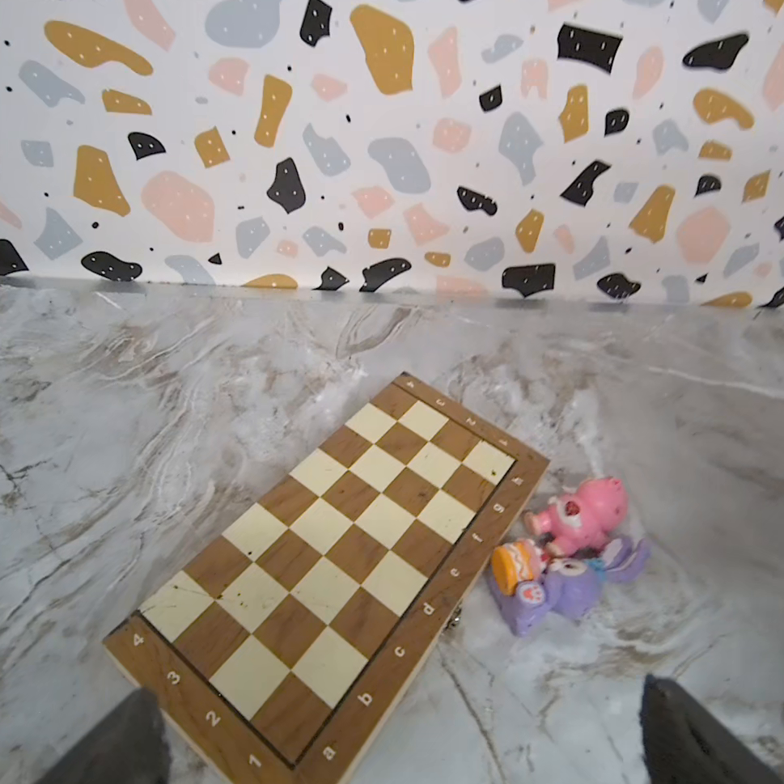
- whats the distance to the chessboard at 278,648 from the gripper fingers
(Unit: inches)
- Approximately 7.1 in.
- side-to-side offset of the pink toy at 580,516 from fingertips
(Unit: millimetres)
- 106 mm right or so.
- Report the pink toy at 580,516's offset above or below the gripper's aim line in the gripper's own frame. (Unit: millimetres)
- It's 119 mm down in the gripper's frame.
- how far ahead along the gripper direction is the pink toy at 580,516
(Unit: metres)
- Still 0.204 m.
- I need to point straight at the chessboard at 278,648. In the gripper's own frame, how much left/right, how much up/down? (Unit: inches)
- It's 2.4 in left and 4.9 in down.
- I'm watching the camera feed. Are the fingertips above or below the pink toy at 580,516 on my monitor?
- In the photo, the fingertips are below the pink toy at 580,516.
